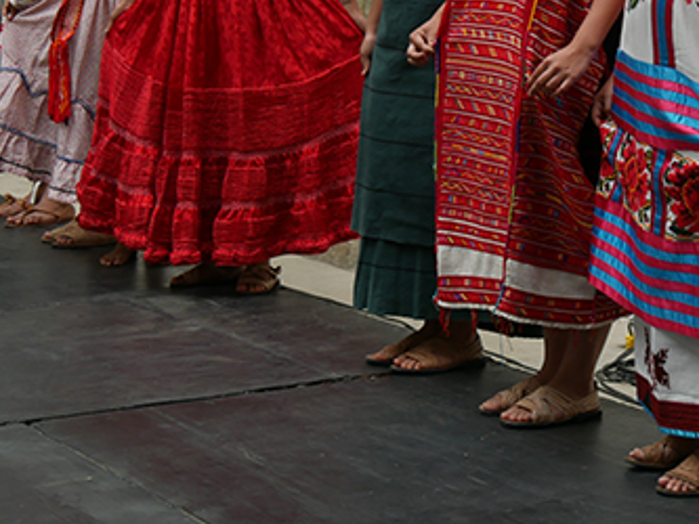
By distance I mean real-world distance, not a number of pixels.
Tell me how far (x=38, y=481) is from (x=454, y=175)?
108 cm

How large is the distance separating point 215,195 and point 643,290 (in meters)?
2.00

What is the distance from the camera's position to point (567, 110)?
371 cm

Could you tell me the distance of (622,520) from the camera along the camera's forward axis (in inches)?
127

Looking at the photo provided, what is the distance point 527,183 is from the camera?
3.76m

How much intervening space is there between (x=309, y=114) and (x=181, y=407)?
127cm

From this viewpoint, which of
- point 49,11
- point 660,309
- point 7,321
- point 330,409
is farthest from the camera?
point 49,11

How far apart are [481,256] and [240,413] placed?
0.62 meters

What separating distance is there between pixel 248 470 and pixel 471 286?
0.65 meters

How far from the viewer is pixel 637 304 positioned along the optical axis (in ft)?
11.0

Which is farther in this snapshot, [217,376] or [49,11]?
[49,11]

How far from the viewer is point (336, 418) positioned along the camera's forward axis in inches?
154

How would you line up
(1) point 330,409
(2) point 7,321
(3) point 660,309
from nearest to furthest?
(3) point 660,309, (1) point 330,409, (2) point 7,321

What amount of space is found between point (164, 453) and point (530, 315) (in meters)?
0.79

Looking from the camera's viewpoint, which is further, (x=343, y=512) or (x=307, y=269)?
(x=307, y=269)

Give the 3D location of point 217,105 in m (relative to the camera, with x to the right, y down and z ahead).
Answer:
(-0.36, -0.43, 5.03)

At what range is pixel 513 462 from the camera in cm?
360

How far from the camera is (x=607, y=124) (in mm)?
3527

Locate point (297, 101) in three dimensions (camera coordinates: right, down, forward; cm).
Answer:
(-14, -44, 501)

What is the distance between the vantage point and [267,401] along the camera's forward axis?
13.3 ft

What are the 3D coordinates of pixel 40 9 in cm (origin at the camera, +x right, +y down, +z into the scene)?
(-98, -81, 585)

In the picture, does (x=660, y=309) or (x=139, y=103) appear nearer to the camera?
(x=660, y=309)

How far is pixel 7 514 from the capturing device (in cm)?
329
